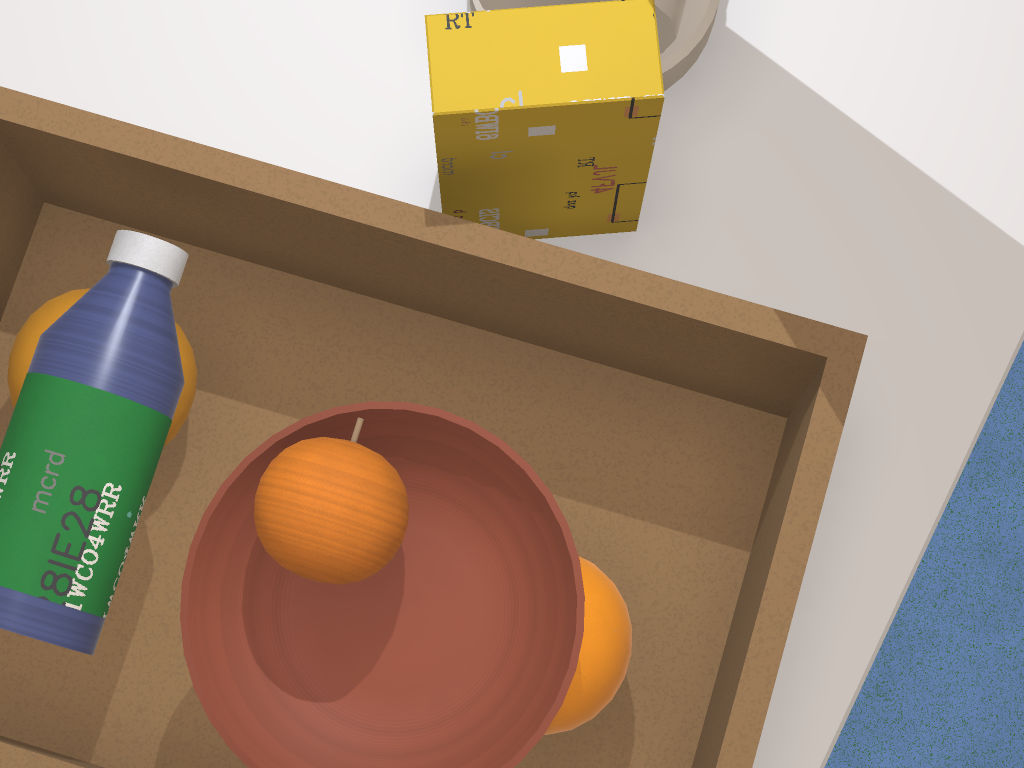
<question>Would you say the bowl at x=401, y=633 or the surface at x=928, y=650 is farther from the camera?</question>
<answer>The surface at x=928, y=650, I'd say.</answer>
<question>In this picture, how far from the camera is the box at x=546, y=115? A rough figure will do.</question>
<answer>Approximately 78 cm.</answer>
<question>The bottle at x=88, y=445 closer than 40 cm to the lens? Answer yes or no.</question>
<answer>no</answer>
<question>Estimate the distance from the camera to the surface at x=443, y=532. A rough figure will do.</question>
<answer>It's 82 cm away.</answer>
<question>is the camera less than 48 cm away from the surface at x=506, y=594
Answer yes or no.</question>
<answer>no</answer>
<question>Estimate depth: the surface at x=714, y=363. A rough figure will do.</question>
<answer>I'd say 86 cm.</answer>
